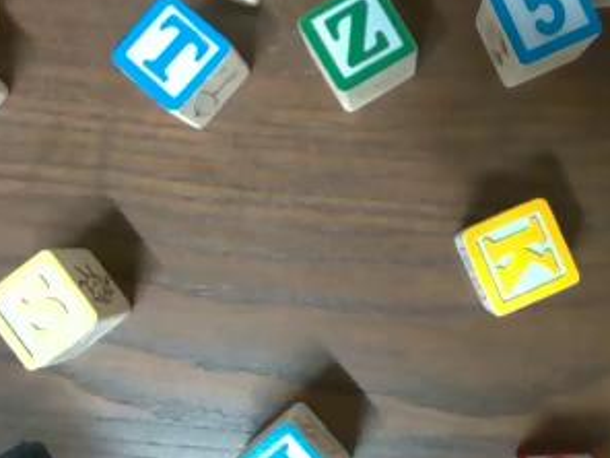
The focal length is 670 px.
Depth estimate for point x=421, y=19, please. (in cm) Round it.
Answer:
Its depth is about 25 cm.
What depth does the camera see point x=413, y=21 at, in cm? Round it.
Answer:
25 cm, roughly.
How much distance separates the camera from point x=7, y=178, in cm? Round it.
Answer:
27 cm, roughly.
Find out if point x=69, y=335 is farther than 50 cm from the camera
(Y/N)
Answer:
N.
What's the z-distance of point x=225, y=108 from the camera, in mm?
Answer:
It's about 256 mm away.
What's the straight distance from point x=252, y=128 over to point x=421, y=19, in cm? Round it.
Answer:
They're about 8 cm apart.
